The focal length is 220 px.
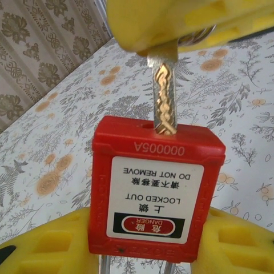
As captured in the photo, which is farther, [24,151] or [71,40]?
[71,40]

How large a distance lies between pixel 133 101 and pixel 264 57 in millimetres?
248

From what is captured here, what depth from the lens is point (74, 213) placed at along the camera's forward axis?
86mm

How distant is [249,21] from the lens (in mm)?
65

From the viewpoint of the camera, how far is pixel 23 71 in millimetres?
587

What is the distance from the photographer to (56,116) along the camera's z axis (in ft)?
1.65

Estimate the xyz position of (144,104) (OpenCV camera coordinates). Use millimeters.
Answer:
(15, -61, 418)

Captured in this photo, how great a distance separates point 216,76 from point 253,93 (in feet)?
0.27

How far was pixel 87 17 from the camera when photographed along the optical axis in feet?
2.27

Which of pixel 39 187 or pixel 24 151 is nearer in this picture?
pixel 39 187

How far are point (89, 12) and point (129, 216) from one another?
0.76 meters

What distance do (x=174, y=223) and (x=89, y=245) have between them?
0.03 metres

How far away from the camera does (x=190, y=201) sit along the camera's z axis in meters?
0.07

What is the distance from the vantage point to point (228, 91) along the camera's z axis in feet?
1.19

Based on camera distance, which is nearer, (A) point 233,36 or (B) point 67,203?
(A) point 233,36

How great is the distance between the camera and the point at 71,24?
2.159 ft

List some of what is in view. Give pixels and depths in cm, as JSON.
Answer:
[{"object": "red padlock", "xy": [156, 188], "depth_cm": 6.5}, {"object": "silver key", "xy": [163, 97], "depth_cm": 6.8}]

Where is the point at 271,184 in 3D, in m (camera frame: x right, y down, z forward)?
(0.146, 0.052, 0.238)
